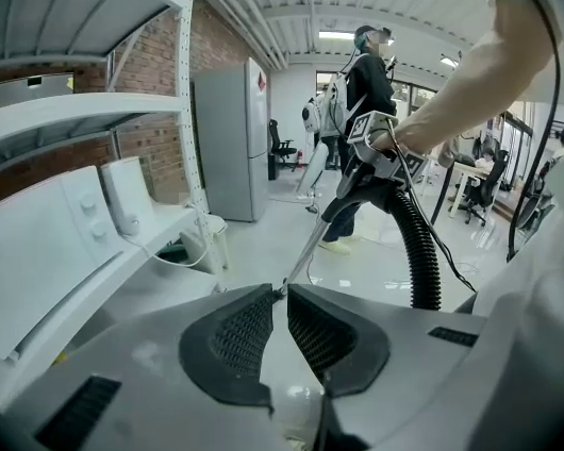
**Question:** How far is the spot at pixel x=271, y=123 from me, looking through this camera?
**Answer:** 10.3 ft

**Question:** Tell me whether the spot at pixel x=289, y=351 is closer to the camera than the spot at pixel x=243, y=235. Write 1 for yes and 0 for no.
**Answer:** 1

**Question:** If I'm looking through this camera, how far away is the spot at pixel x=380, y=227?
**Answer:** 5.2 ft

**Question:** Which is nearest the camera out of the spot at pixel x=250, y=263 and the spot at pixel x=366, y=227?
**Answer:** the spot at pixel x=250, y=263

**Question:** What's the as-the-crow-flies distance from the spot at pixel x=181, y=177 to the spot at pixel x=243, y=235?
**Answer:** 2.6 ft

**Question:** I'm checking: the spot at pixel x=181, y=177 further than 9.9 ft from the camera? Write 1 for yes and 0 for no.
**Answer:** 0

